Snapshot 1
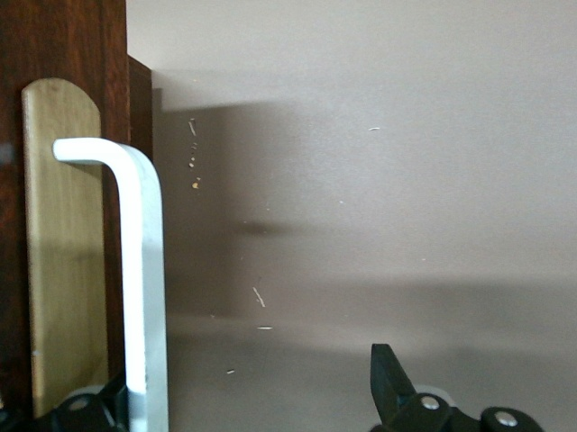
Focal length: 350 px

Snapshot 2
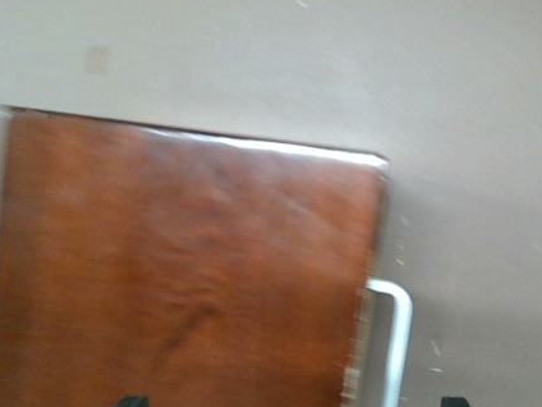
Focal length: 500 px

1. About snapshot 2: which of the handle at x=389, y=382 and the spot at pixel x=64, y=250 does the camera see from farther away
handle at x=389, y=382
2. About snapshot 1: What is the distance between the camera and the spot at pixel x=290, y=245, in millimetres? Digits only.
261
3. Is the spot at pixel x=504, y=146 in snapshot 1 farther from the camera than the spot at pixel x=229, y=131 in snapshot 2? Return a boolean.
False
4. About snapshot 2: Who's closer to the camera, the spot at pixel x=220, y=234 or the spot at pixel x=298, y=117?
spot at pixel x=220, y=234
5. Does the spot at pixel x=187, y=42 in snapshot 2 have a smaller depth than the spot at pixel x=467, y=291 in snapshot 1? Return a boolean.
False
